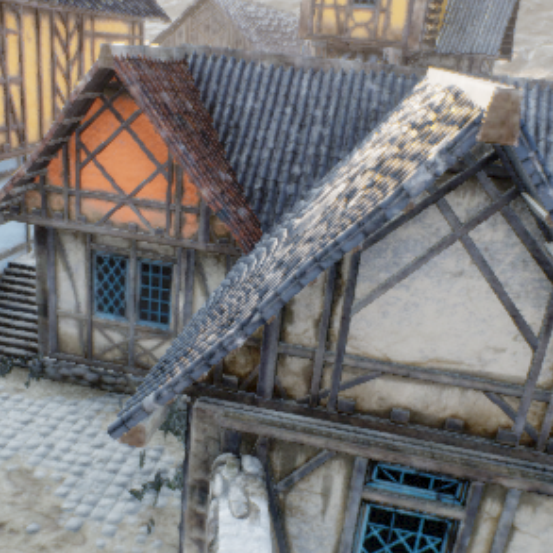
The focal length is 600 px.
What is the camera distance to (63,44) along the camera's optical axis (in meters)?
13.3

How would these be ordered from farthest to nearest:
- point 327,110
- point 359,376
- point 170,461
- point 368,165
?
point 327,110
point 170,461
point 368,165
point 359,376

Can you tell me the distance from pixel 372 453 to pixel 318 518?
3.12ft

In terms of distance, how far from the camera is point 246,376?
5627mm

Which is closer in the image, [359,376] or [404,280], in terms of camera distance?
[404,280]

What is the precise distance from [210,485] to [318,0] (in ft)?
60.8

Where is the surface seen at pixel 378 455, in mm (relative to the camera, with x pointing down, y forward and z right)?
(1575, 5346, 889)

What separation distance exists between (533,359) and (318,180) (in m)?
5.92

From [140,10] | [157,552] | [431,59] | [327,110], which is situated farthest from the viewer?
[431,59]

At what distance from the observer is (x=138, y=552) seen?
323 inches

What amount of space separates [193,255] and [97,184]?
202 cm

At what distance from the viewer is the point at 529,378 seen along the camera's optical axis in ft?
16.7

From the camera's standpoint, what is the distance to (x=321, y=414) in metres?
5.56

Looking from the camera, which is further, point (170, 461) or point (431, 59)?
point (431, 59)

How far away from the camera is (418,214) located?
483 centimetres

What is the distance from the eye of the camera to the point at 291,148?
415 inches

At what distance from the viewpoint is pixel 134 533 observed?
8.49 meters

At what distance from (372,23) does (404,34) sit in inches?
44.4

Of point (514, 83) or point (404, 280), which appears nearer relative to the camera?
point (404, 280)

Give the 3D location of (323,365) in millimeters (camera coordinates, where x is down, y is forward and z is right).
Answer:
(794, 5429, 416)

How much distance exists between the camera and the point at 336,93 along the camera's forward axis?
10827 mm

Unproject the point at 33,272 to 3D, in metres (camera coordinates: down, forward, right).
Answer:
(-0.09, 13.48, -5.51)

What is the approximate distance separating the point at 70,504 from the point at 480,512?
609 centimetres
